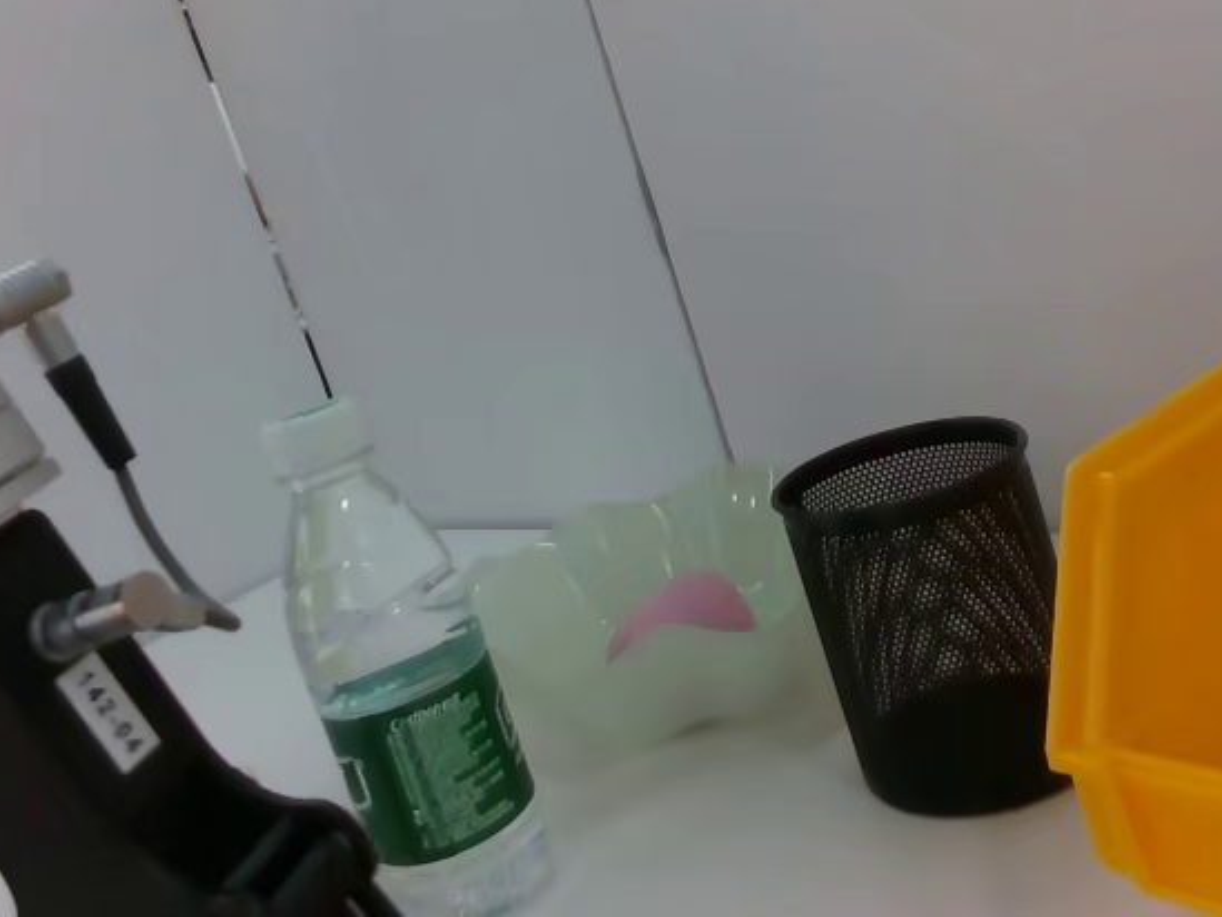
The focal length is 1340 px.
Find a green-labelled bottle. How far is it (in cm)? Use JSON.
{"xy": [399, 695], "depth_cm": 42.9}
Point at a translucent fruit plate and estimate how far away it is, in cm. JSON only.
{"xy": [546, 628], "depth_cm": 62.9}
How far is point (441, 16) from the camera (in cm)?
79.4
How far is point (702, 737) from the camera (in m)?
0.528
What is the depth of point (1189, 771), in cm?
29.7
